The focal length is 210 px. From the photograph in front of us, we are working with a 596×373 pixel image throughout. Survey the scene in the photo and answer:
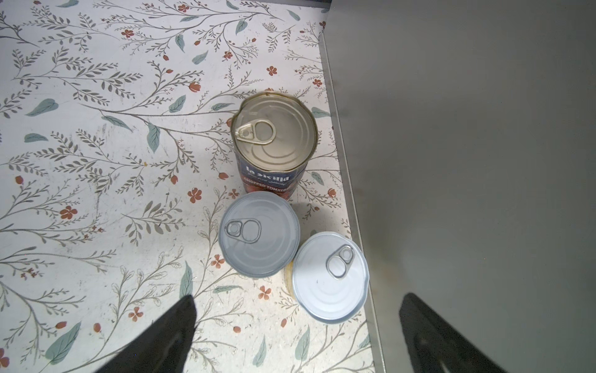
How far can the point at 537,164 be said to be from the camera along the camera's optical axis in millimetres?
95

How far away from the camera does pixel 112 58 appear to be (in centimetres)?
28.9

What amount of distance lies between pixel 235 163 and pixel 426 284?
0.236 m

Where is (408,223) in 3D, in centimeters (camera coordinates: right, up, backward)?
(9.4, -2.9, -17.8)

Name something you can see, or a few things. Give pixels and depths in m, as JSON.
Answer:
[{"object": "silver-lidded floor tins", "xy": [259, 234], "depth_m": 0.194}]

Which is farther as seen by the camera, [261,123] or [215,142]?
[215,142]

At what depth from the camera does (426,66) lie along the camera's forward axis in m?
0.150

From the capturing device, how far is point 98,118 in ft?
0.860

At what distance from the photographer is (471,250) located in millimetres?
130

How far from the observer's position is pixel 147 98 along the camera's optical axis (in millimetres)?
281

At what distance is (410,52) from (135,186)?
1.010ft

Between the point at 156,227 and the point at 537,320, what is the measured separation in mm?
310

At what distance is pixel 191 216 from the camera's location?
247 millimetres

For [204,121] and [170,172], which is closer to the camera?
[170,172]

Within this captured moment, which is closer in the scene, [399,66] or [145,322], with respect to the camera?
[399,66]

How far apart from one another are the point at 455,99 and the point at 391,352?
22.0 centimetres

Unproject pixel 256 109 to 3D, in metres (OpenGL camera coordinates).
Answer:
(-0.036, 0.062, -0.181)

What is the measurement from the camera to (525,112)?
0.098 m
